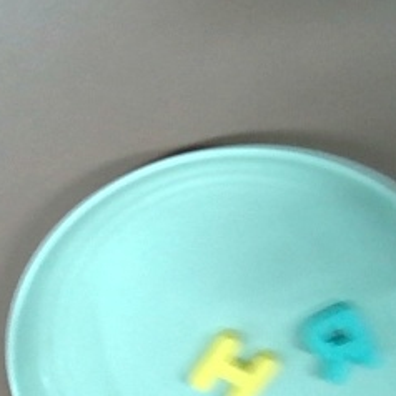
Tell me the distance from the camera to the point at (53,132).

0.264 meters

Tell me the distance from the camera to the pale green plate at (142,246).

0.275 meters

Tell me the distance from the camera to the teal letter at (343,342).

0.285 meters

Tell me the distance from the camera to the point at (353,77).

0.262 meters

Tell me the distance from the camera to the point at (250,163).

0.259 meters

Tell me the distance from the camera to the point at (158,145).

0.267 meters

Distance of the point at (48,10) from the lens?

0.250 meters

